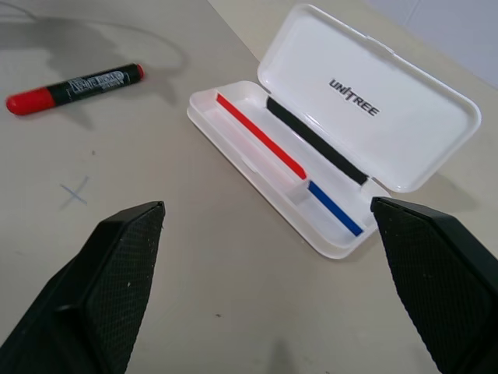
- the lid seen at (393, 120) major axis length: 8.1 inches
